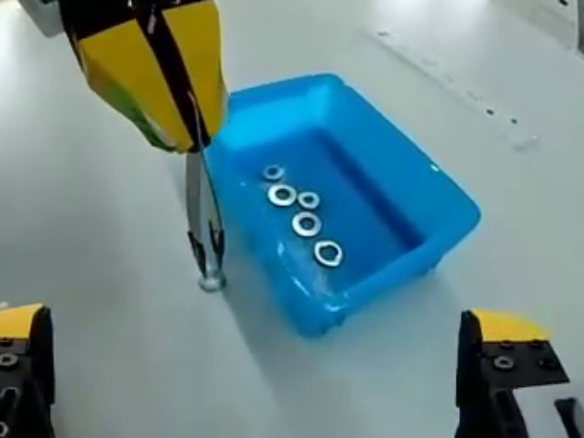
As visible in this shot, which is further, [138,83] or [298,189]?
[298,189]

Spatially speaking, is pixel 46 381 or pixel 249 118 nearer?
pixel 46 381

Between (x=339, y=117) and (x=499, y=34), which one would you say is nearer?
(x=339, y=117)

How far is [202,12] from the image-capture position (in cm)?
10.3

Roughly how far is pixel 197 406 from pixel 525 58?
0.68 metres

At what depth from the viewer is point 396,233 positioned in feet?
0.78

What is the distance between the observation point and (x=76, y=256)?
202 mm

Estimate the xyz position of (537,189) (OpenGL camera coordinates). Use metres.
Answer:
(0.238, 0.016, -0.284)

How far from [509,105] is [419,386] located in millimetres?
362

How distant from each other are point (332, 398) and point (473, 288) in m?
0.12

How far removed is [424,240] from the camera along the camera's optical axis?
23.0 centimetres

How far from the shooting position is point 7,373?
2.47 inches

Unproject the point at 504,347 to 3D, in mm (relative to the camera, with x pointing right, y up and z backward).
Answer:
(60, -39, -84)

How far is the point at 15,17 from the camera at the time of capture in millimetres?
450

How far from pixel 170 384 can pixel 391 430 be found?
0.385 ft

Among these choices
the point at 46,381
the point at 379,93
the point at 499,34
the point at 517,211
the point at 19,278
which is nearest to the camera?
the point at 46,381

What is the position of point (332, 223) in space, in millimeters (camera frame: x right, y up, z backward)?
(27, -3, -240)

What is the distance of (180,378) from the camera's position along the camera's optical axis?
0.17m

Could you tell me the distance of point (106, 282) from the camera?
19.6 cm

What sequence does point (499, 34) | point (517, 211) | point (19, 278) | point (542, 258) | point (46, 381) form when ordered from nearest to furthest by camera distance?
1. point (46, 381)
2. point (19, 278)
3. point (542, 258)
4. point (517, 211)
5. point (499, 34)

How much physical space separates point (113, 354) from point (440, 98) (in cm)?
38.6

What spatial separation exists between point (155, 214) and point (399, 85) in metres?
0.29

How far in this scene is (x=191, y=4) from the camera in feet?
0.33
